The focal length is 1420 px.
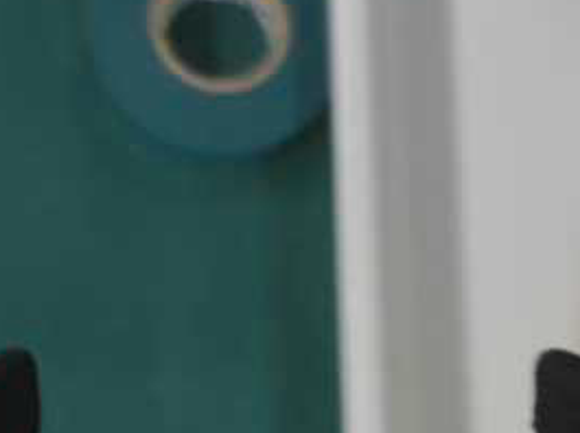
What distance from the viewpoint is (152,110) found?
0.376 m

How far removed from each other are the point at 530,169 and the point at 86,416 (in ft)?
0.464

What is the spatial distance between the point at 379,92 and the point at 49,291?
0.102m

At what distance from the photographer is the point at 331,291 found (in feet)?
1.280

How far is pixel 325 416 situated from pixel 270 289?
0.038 meters

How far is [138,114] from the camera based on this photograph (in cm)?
37.6

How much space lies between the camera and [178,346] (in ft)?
1.254

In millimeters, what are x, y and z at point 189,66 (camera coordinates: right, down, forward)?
(-27, -40, 387)

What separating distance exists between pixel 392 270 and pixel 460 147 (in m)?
0.046

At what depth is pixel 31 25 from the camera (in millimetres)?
395

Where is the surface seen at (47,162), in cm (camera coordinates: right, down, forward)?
(-6.6, -1.4, 38.8)

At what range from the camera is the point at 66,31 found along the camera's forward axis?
39.6 centimetres

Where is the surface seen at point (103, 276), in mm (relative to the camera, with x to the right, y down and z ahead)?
(-50, 16, 383)

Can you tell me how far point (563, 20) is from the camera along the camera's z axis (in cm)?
41.2

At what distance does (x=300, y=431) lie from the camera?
15.01 inches

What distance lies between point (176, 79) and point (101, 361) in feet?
0.254

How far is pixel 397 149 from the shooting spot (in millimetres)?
391

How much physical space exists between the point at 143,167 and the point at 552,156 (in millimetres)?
115
